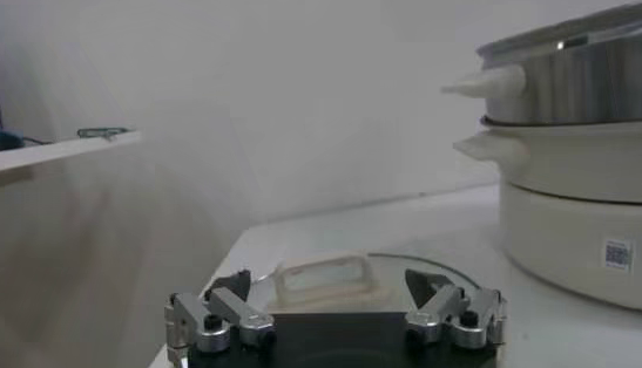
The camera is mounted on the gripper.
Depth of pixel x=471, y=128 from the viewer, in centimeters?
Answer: Somewhere near 67.7 centimeters.
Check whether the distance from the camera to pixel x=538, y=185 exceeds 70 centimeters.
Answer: no
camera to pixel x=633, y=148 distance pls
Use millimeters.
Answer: About 259 millimeters from the camera.
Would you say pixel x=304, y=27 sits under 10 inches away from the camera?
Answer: no
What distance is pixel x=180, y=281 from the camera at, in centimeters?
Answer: The camera is 77.8 centimeters from pixel x=180, y=281.
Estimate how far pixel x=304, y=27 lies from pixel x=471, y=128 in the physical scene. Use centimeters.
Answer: Around 33.3 centimeters, point to point.
